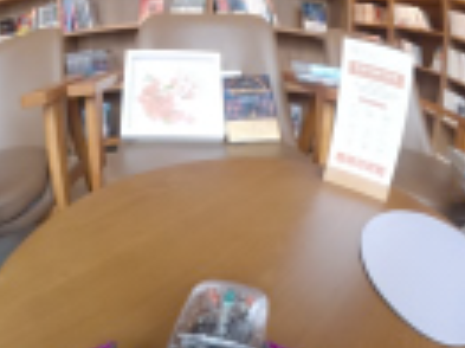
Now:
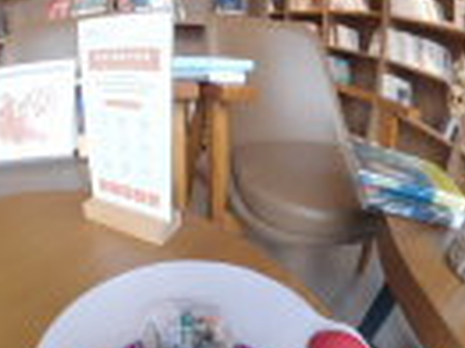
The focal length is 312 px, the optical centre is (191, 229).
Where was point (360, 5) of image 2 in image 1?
[422, 23]
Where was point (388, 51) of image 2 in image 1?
[449, 69]
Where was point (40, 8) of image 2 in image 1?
[133, 2]
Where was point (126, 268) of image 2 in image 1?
[374, 212]
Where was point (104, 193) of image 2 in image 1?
[340, 163]
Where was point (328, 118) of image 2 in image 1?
[416, 129]
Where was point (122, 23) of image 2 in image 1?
[379, 51]
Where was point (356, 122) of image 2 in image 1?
hidden
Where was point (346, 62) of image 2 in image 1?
hidden
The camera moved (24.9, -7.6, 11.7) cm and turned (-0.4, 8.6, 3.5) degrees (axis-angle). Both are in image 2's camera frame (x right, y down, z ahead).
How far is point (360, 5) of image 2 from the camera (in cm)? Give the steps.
In image 1: (422, 23)
Lens distortion: too large to triangulate
Estimated depth ≈ 172.9 cm
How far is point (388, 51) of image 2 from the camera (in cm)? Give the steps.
In image 1: (449, 69)
Lens distortion: too large to triangulate
Estimated depth ≈ 161.7 cm
